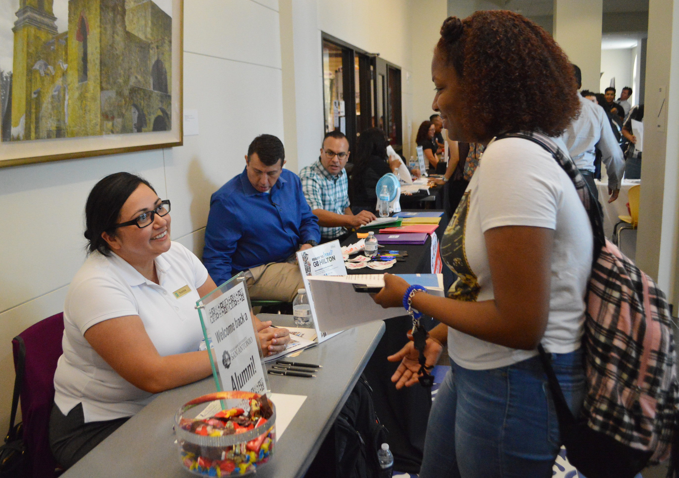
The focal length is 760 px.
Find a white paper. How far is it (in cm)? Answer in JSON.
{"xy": [281, 409], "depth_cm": 164.8}
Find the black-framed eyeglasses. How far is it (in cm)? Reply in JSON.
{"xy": [148, 215], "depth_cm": 193.6}
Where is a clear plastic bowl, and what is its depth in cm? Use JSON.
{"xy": [225, 445], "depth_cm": 137.6}
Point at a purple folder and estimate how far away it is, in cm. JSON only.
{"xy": [402, 238], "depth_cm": 329.2}
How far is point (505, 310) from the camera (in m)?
1.347
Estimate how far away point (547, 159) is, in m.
1.335
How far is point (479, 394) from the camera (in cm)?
144.8
